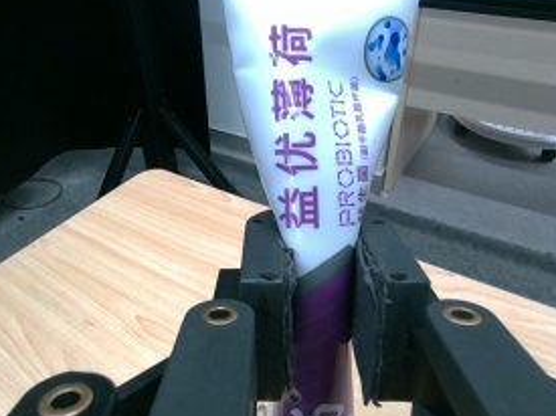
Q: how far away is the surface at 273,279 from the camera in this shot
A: 7.7 cm
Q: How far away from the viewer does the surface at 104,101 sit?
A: 159.5 cm
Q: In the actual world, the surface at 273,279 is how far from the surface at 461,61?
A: 127.8 cm
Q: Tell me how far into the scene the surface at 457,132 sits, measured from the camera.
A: 183.3 cm
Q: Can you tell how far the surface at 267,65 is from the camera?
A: 8.2 cm
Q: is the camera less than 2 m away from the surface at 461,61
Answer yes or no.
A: Yes
